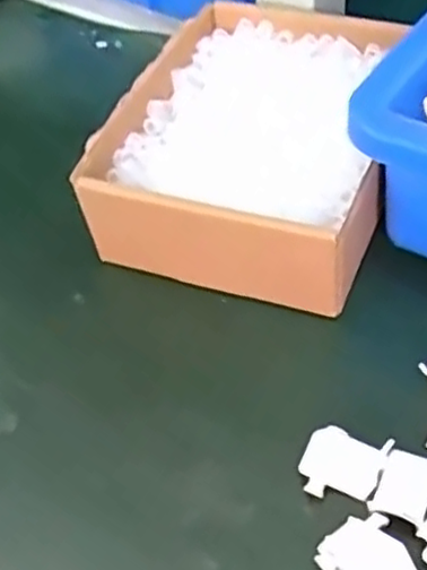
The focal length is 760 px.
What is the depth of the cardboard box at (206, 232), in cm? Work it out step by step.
Opposite edges: (86, 142), (380, 213)
Actual size ≈ 15.7 cm
Size in pixels = √((380 - 86)² + (213 - 142)²) = 302 px
Depth = focal length × actual size / size in pixels = 760 × 15.7 / 302 = 39.5 cm
